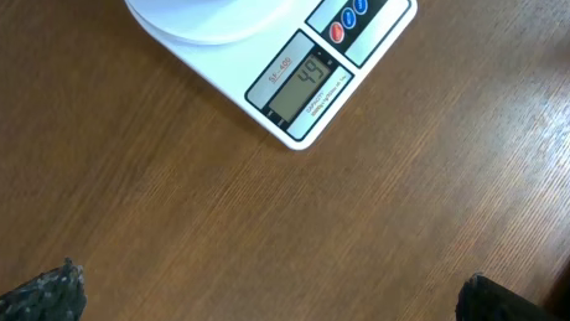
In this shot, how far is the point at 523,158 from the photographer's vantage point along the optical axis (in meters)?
0.321

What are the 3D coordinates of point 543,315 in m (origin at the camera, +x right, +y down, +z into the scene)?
(0.047, 0.028, 0.074)

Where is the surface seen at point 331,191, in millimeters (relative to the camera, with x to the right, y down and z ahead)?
(36, 24, 318)

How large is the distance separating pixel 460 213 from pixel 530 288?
7.9 centimetres

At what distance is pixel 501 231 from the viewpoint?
318 millimetres

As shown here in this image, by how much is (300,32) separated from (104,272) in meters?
0.240

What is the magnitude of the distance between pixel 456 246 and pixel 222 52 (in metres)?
0.234

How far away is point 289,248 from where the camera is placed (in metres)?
0.315

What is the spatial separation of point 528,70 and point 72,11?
1.234 feet

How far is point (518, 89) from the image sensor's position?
32.4cm

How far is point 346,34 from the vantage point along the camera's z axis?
30.7cm

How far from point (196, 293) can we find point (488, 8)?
328 mm

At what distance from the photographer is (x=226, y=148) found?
319mm

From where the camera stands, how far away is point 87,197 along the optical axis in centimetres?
31.6

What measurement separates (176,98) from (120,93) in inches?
1.80

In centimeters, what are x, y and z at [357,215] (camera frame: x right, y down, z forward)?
(5.6, 4.2, 31.7)

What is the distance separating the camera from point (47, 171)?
0.317m

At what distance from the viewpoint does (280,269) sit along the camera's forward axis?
1.032 feet
